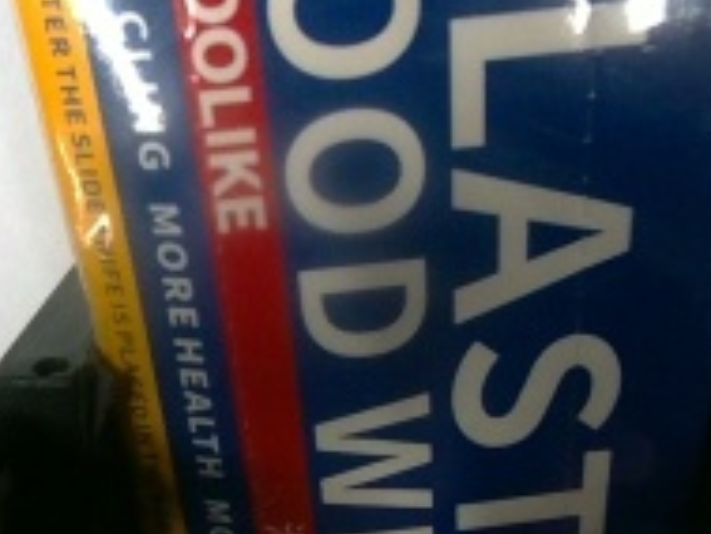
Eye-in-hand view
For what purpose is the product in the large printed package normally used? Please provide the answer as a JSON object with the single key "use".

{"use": "wrapping and covering food"}

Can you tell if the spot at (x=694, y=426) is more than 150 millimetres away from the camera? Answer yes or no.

no

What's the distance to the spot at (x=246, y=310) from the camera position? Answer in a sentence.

The spot at (x=246, y=310) sits about 70 millimetres away.

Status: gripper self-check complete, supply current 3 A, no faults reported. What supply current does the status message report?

The reported supply current is 3 A.

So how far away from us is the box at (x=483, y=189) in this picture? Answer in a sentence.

That's 67 millimetres.

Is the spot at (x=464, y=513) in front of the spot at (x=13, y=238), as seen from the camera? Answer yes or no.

yes

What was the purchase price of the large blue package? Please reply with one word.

Unknown

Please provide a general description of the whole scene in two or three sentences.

A glossy, mainly blue package with large pale lettering turned on its side fills most of the view. Red and yellow bands run along its left part, and they also carry printed text. A dark object with a small hole is visible at the lower left, against a pale background.

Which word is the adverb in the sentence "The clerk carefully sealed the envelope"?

The adverb in the sentence is "carefully".

